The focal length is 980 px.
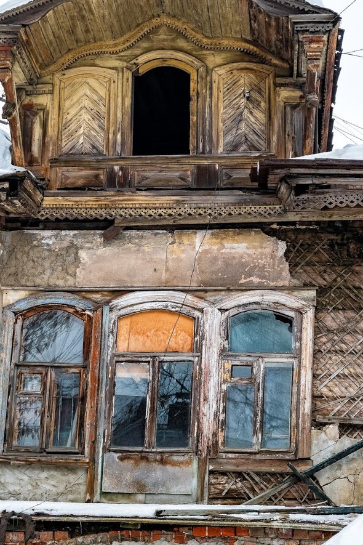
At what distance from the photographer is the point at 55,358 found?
1079cm

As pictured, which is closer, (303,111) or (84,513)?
(84,513)

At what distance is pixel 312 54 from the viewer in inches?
424

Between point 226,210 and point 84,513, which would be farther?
point 226,210

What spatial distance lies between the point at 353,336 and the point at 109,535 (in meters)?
3.28

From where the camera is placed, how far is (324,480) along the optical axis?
10169mm

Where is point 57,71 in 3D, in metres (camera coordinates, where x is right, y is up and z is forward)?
(-1.51, 2.44, 11.94)

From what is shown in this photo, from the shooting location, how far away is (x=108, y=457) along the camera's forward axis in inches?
409

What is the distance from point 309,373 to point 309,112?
292 centimetres

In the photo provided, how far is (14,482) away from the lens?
10423 mm

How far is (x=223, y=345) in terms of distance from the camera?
10585 millimetres

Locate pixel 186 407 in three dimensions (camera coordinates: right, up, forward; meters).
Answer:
(0.05, -1.44, 10.51)

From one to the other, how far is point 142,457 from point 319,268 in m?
2.77

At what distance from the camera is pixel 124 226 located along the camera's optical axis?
11.0m

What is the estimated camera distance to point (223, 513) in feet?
30.4

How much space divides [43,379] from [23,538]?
6.34 ft

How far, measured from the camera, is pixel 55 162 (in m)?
11.5

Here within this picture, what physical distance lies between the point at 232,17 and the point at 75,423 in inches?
195

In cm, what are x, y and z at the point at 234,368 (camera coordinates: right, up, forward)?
(57, -103, 1055)

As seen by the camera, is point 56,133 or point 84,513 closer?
point 84,513

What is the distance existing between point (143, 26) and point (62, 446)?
5022 mm
